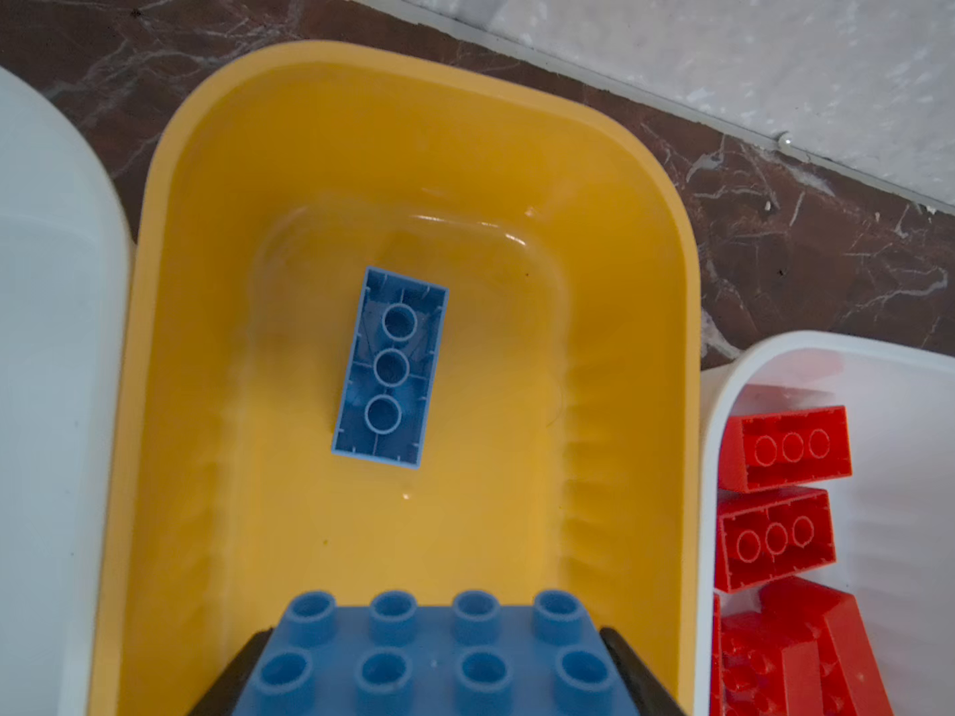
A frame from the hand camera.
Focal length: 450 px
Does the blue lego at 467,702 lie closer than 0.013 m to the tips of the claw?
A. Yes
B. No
B
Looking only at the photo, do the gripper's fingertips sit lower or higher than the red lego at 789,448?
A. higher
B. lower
B
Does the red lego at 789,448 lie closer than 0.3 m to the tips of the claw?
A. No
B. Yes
B
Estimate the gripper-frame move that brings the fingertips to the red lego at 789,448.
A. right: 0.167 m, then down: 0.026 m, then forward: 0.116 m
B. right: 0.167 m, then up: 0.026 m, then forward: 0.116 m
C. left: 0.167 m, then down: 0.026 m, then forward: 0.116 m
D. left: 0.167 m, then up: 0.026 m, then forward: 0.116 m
A
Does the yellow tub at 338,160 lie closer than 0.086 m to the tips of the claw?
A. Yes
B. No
B
